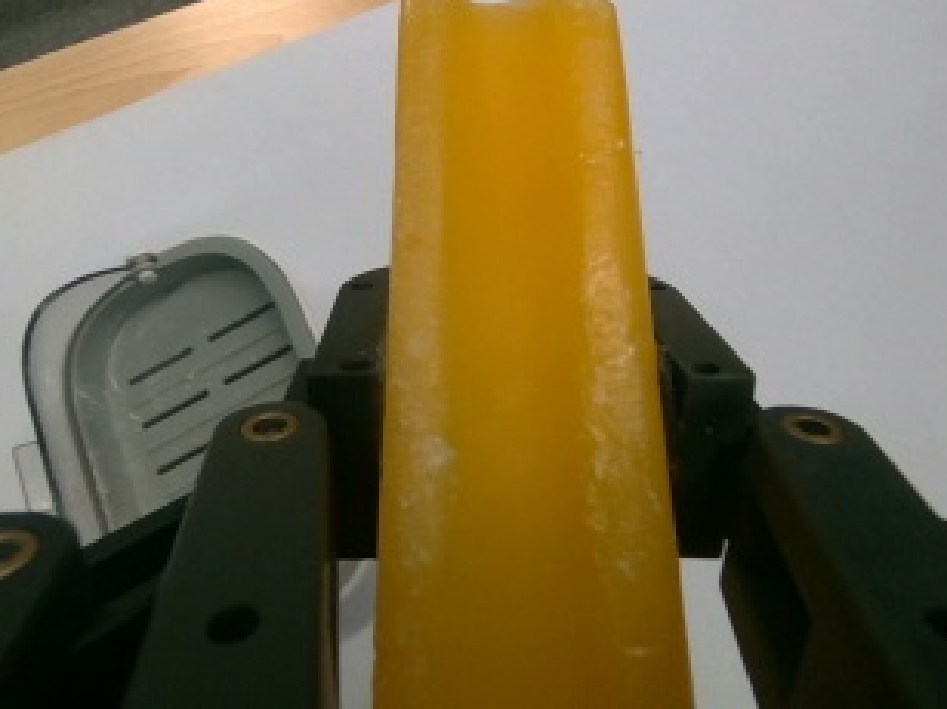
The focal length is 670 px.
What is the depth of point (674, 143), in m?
0.308
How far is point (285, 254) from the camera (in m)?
0.272
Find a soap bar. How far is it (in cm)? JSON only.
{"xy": [529, 596], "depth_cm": 6.9}
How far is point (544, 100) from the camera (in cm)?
9.1
